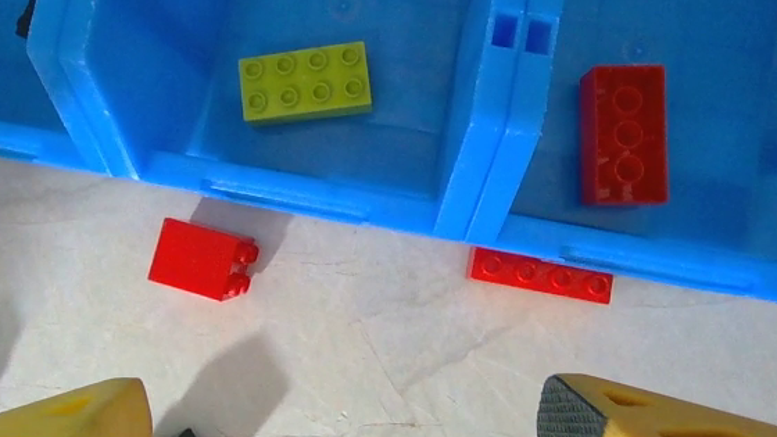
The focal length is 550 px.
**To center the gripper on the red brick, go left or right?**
left

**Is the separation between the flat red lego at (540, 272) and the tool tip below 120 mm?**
nope

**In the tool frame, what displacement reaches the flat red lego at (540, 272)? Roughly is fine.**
92 mm to the right, 68 mm down, 143 mm forward

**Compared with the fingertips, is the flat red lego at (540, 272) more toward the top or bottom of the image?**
top

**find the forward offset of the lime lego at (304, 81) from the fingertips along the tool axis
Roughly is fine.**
199 mm

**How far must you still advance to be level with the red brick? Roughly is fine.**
151 mm

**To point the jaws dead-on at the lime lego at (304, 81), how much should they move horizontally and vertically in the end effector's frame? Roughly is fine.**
18 mm to the left, 7 mm up

